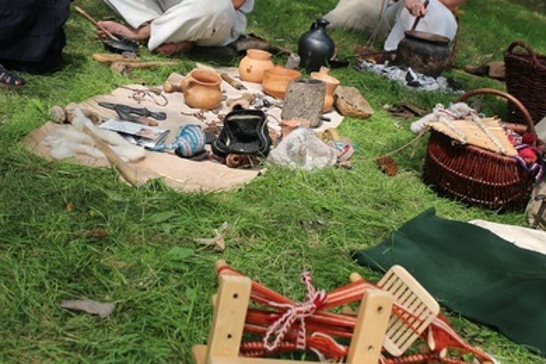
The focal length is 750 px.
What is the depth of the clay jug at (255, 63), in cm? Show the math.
Edge pixels: (238, 66), (272, 66)
Physical size ≈ 21.1 cm
Apparent size = 272 - 238 = 34 px
Depth = focal length * physical size / apparent size = 750 * 21.1 / 34 = 465.4 cm
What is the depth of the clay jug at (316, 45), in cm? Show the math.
Edge pixels: (317, 18), (316, 71)
Physical size ≈ 35.8 cm
Apparent size = sqrt((317 - 316)^2 + (71 - 18)^2) = 53 px
Depth = focal length * physical size / apparent size = 750 * 35.8 / 53 = 506.6 cm
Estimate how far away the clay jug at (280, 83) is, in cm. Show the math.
Edge pixels: (265, 70), (297, 79)
Physical size ≈ 19.3 cm
Apparent size = sqrt((297 - 265)^2 + (79 - 70)^2) = 33 px
Depth = focal length * physical size / apparent size = 750 * 19.3 / 33 = 438.6 cm
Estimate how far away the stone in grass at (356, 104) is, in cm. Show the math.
Edge pixels: (334, 107), (371, 107)
Physical size ≈ 21.8 cm
Apparent size = 371 - 334 = 37 px
Depth = focal length * physical size / apparent size = 750 * 21.8 / 37 = 441.9 cm
